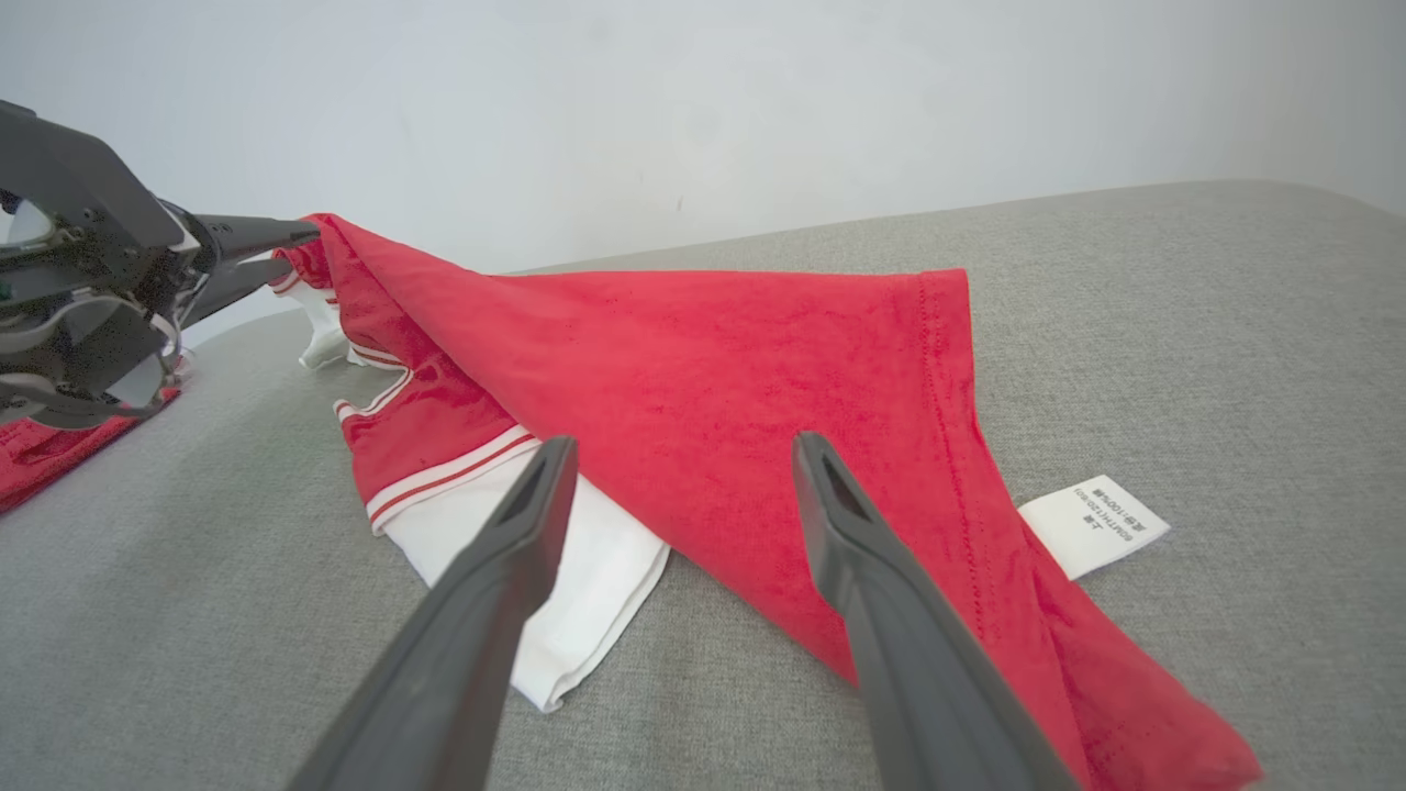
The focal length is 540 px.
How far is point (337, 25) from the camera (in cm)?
50.1
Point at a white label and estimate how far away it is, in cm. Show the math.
Position in the image: (1091, 523)
Endpoints: (1078, 483), (1113, 561)
Size in the image = sqrt((1113 - 1078)^2 + (561 - 483)^2) = 85 px
Real size: about 2.8 cm
Distance = focal length * real size / size in the image = 540 * 2.8 / 85 = 17.8 cm
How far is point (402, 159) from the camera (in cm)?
57.3
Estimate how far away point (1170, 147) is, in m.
0.483
